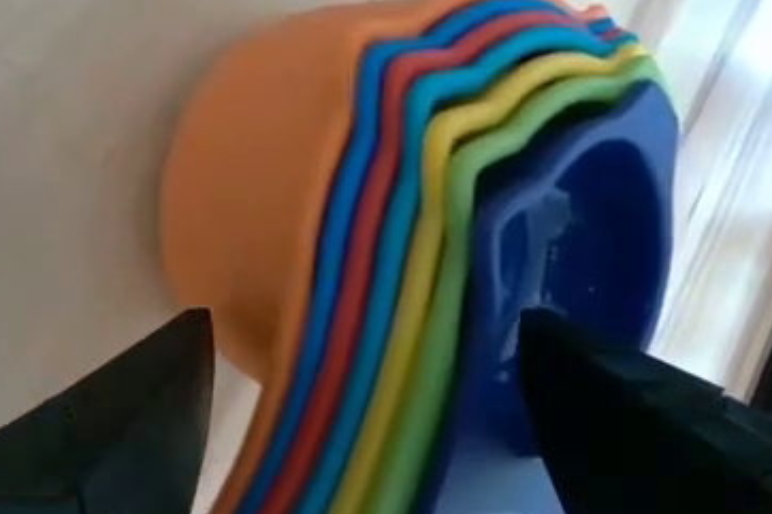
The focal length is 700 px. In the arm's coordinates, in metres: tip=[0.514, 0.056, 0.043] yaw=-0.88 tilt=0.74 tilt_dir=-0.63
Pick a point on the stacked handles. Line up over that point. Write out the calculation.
Stacked handles: at (489, 489)
Where the gripper would land: (376, 331)
Error right in the picture ~ 0.002 m
Error up in the picture ~ -0.018 m
Picture right, in the arm's axes = (cos(yaw), sin(yaw)) = (cos(-0.88), sin(-0.88)) = (0.637, -0.771)
Picture up, in the arm's axes = (-sin(yaw), cos(yaw)) = (0.771, 0.637)
Move = error right * picture right + error up * picture up = 0.002 * (0.637, -0.771) + (-0.018) * (0.771, 0.637) = (-0.013, -0.013) m
Goal = tip + move = (0.514, 0.056) + (-0.013, -0.013) = (0.501, 0.043) m
Length of the move = sqrt((-0.013)**2 + (-0.013)**2) = 0.018 m
Lined up before moving (within 0.02 m)? 0.018 < 0.02, so yes
